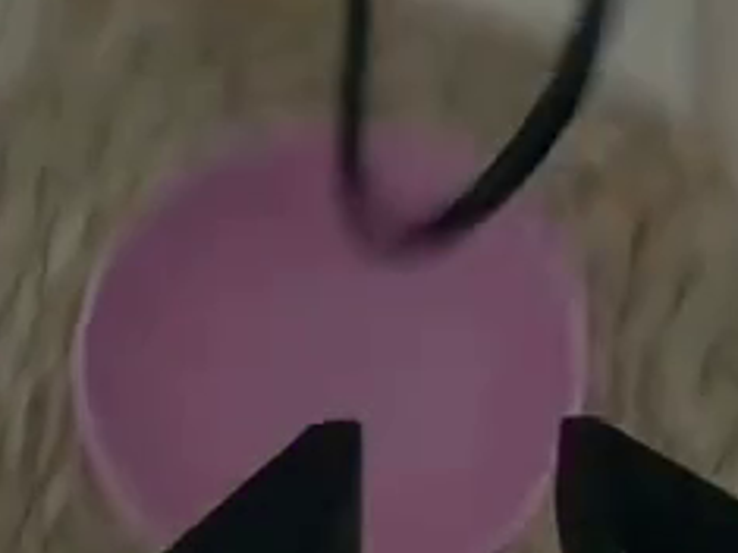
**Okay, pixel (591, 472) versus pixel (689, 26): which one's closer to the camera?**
pixel (591, 472)

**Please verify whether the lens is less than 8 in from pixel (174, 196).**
No.

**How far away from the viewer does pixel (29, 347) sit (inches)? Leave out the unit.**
15.1

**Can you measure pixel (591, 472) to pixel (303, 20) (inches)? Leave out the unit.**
14.8

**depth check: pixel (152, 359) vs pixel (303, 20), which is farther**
pixel (303, 20)

